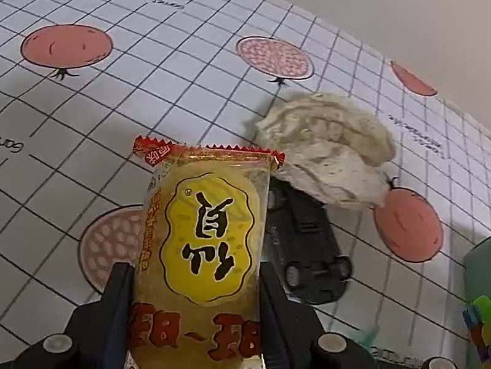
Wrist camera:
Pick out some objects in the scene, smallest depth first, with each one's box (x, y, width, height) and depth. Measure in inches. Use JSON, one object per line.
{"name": "black plastic toy car", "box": [265, 178, 87, 126], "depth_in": 7.2}
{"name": "crumpled white cloth", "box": [256, 93, 140, 116], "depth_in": 7.7}

